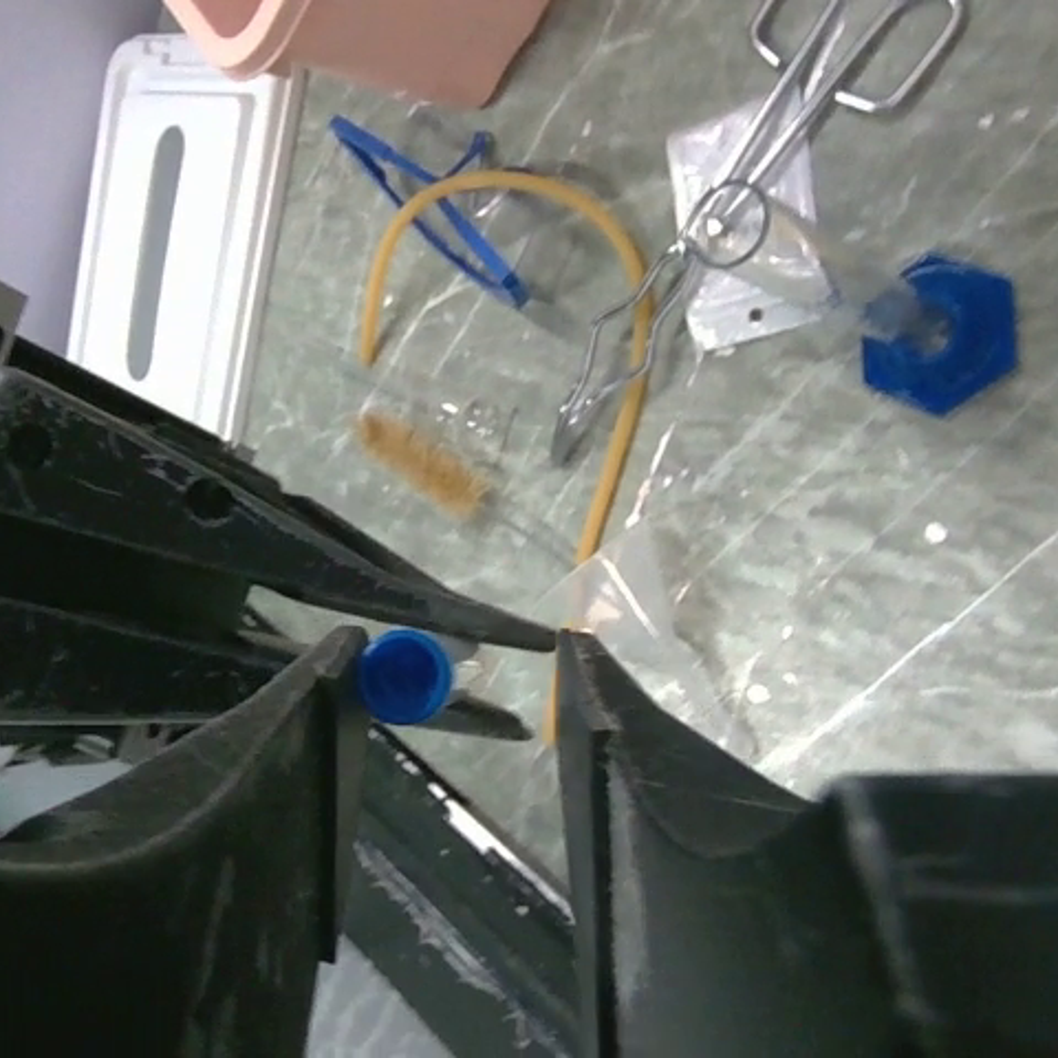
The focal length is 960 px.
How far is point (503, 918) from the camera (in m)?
0.469
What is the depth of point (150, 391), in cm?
64.8
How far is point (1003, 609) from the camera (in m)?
0.329
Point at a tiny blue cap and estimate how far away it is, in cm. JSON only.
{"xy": [404, 671], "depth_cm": 13.6}
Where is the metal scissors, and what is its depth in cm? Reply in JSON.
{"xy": [774, 133], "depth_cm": 38.0}
